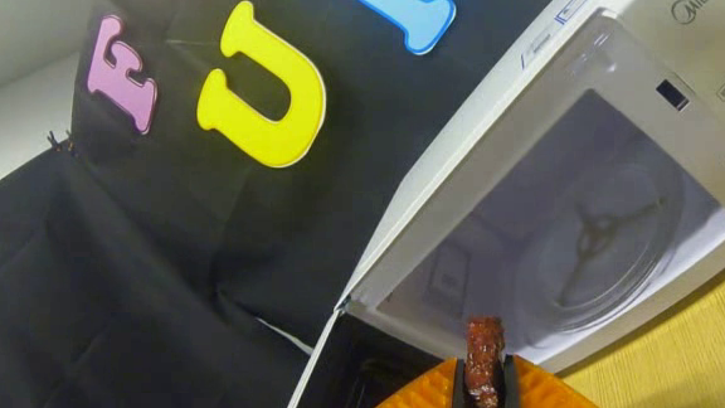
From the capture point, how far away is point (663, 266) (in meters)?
0.26

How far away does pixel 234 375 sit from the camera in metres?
0.86

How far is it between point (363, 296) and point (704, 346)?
0.27m

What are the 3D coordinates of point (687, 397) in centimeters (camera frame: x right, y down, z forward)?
(21.7, 16.7, 19.4)

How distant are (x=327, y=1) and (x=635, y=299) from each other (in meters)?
0.64

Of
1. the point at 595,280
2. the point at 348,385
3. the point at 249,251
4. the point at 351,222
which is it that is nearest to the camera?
the point at 348,385

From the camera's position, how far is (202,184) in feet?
2.99

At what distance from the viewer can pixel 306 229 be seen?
0.85 metres

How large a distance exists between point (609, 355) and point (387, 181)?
0.51 metres

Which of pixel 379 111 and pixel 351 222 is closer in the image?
pixel 379 111

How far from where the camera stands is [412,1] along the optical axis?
54.7 cm

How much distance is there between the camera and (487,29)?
1.717 feet

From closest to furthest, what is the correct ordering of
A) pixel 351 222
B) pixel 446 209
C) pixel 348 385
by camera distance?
pixel 446 209 → pixel 348 385 → pixel 351 222

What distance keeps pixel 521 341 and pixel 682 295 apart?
17.1 cm

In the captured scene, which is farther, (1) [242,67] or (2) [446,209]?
(1) [242,67]

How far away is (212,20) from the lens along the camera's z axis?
2.369ft

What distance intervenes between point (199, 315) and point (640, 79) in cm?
103.2

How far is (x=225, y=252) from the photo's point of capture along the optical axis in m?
0.96

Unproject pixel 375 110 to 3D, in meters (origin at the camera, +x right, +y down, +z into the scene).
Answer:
(0.017, -0.177, 0.671)

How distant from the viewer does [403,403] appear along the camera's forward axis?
0.10 metres

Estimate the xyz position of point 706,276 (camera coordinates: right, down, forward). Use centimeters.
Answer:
(25.7, 6.8, 23.0)

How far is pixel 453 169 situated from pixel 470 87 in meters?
0.42
